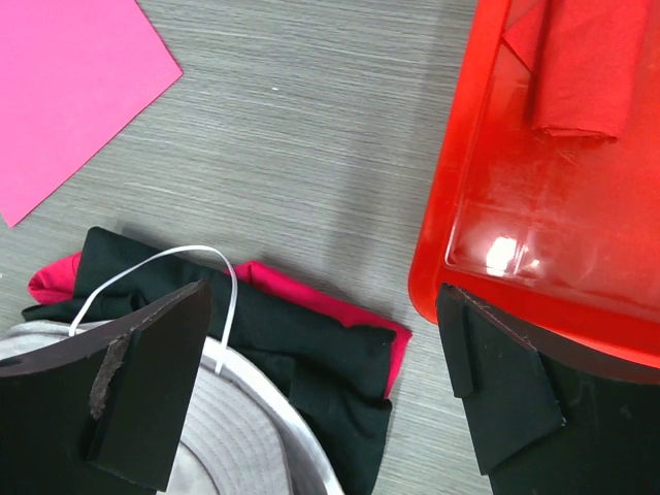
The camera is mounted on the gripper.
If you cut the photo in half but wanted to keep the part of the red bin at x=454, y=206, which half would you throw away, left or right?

left

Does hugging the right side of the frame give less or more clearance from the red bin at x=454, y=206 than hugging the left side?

less

